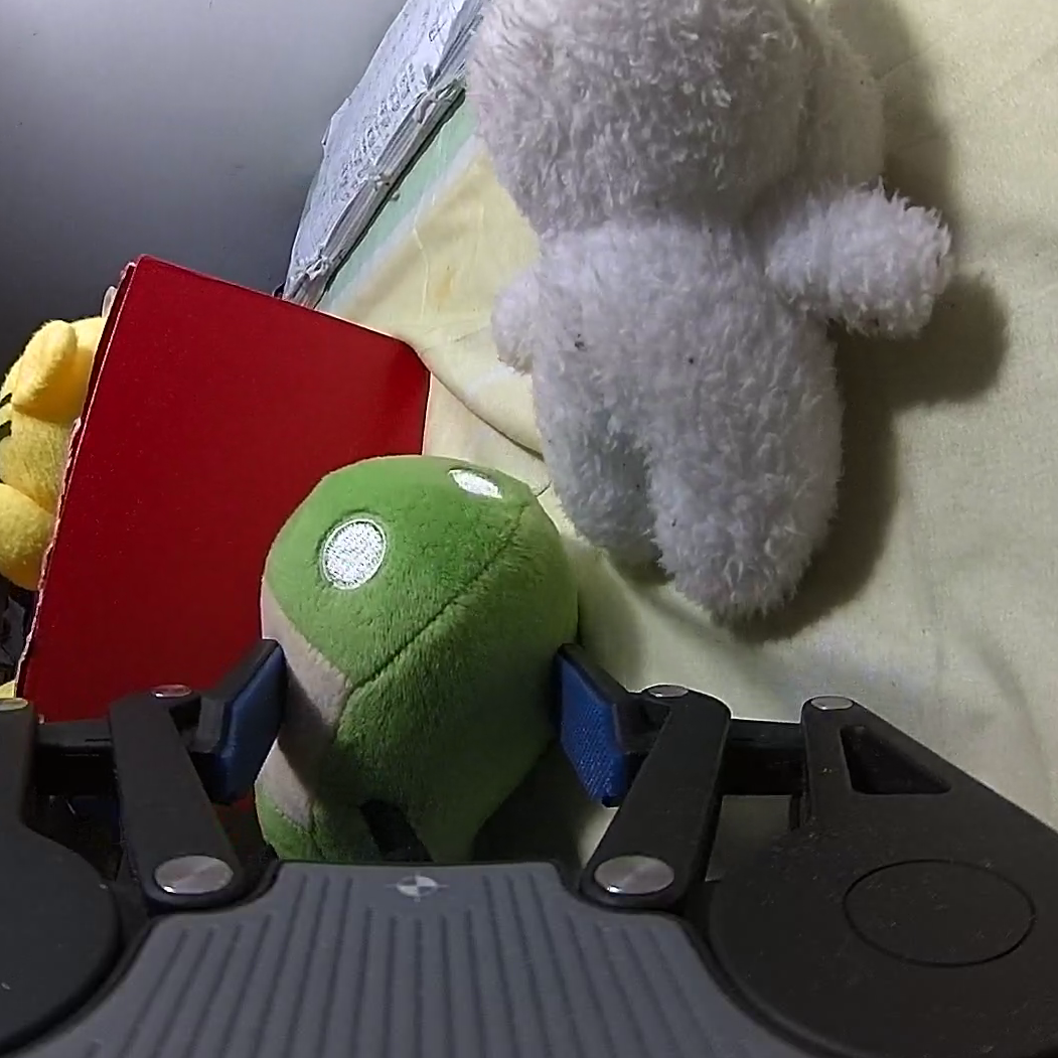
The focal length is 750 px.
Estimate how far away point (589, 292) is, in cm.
12.0
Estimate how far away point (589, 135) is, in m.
0.109
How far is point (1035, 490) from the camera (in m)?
0.082
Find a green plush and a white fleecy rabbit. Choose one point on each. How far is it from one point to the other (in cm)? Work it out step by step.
Green plush: pixel (417, 624), depth: about 11.7 cm
White fleecy rabbit: pixel (678, 242), depth: about 10.8 cm
Offset across the image: about 7.2 cm
Depth offset = 11.7 - 10.8 = 0.9 cm
Straight-line distance = sqrt(offset across the image^2 + depth offset^2) = sqrt(7.2^2 + 0.9^2) = 7.3 cm
